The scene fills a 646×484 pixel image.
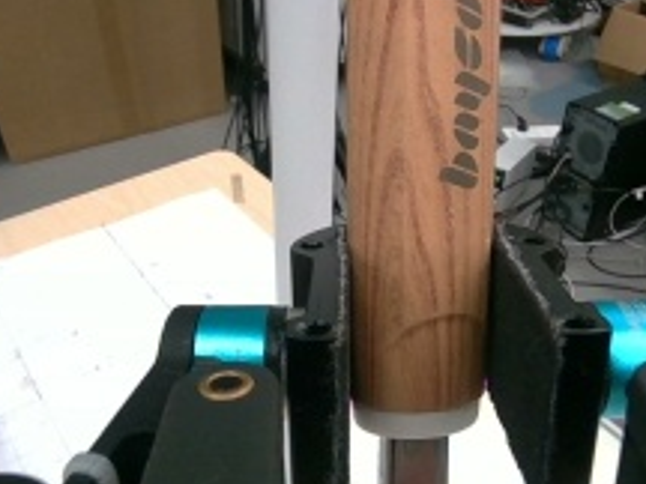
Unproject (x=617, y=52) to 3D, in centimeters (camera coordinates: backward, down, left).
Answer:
(-247.3, -73.3, -113.9)

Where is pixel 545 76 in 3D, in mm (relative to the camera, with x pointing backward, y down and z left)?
(-2614, -673, -906)

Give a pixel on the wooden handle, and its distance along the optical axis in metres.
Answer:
(420, 153), 0.090 metres

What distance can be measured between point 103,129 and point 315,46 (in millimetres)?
2027

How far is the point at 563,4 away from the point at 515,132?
103.4 cm

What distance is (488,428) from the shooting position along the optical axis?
0.475 m

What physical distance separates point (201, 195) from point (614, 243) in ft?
4.437

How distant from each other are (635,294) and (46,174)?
5.385 feet

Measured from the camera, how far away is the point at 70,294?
608 millimetres

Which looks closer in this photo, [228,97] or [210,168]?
[210,168]

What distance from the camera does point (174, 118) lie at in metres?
2.179

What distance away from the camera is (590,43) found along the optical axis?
2.870 metres

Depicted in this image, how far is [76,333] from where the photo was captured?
56.7cm

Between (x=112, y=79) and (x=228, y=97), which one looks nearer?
(x=112, y=79)

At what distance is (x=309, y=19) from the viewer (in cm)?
16.2

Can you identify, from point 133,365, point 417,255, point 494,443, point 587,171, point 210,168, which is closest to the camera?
point 417,255

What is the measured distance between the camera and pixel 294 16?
0.162 meters

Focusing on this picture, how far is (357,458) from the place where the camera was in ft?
1.455
